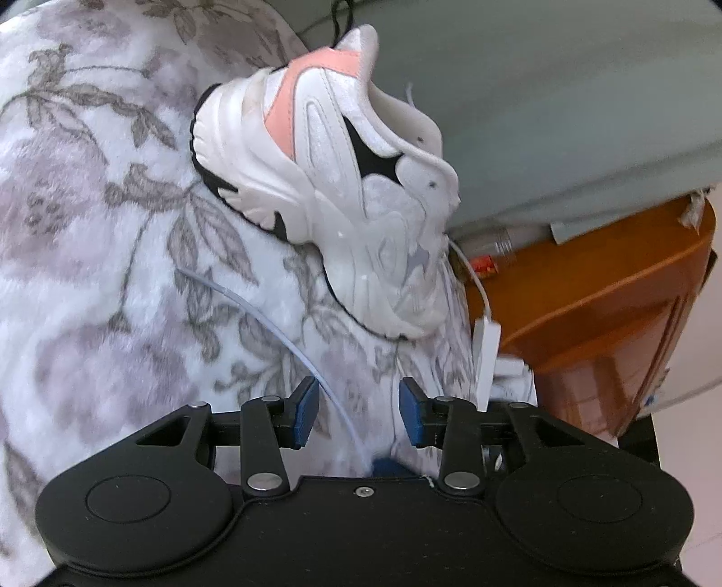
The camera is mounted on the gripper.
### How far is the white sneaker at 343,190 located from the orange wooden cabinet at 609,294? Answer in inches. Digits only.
19.5

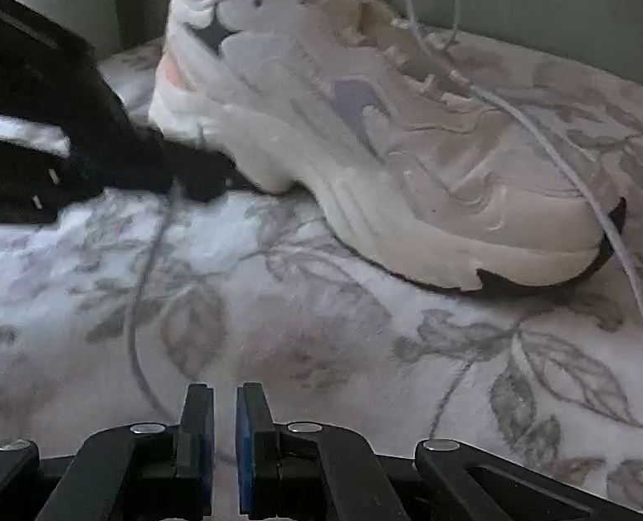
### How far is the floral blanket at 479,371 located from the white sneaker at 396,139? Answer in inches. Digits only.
3.6

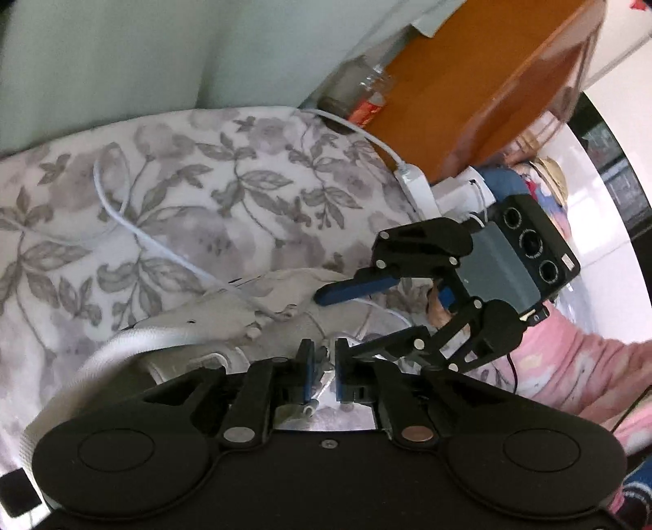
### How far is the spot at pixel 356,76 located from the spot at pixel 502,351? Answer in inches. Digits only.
14.6

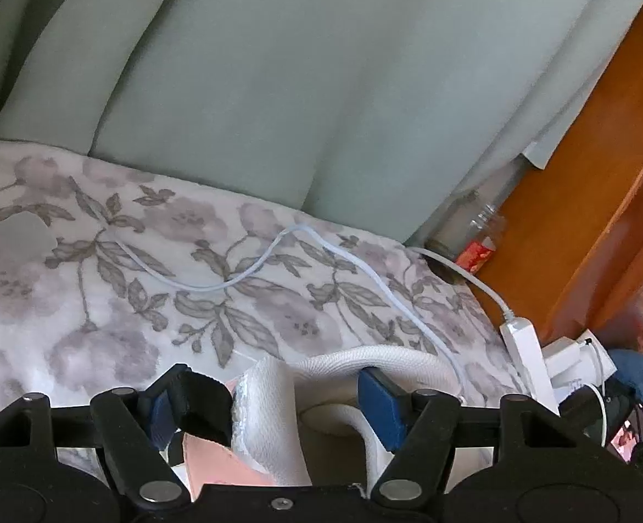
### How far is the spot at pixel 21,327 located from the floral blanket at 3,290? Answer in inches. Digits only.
1.2

